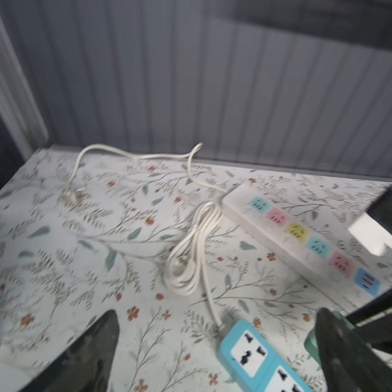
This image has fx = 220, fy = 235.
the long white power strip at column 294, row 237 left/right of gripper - Right.
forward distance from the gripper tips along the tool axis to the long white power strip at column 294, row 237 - 25.6 cm.
